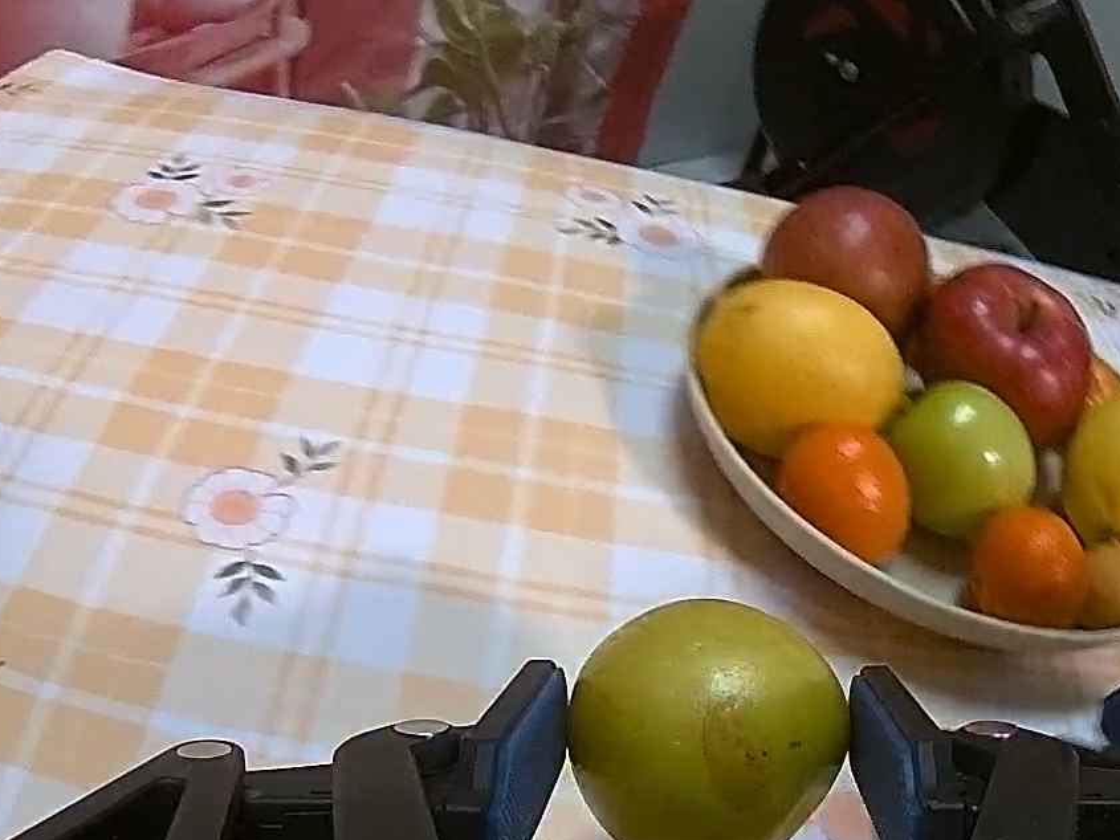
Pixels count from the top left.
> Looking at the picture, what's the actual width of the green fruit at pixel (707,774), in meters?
0.042
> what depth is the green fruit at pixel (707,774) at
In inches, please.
5.3
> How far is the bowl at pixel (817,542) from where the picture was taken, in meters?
0.258
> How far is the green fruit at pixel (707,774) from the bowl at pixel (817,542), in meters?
0.129
